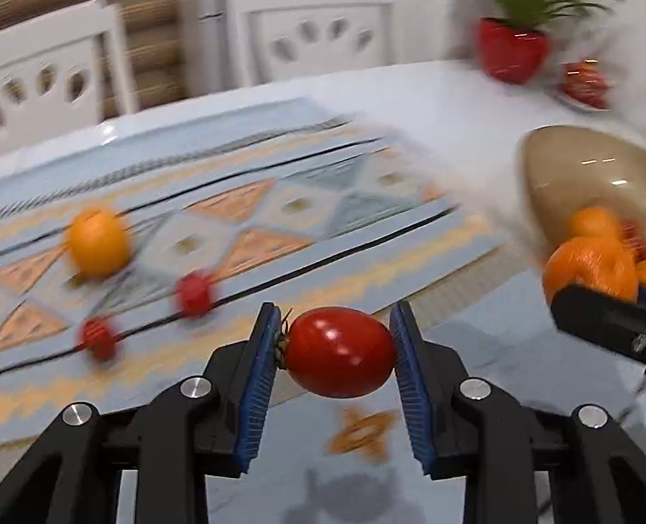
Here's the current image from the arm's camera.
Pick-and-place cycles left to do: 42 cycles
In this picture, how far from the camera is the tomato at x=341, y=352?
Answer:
It's roughly 10.5 cm from the lens.
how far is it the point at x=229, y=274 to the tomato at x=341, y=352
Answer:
Best guess: 20.5 cm.
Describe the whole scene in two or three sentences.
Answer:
A black gripper with blue pads holds a shiny red tomato above a white table covered with a patterned blue cloth. An orange fruit and two small red items lie on the cloth, and a tan bowl with orange fruit is on the right. White chairs and a plant in a red pot are in the background.
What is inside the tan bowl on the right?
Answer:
Orange fruit and something red
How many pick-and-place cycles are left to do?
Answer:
42 cycles
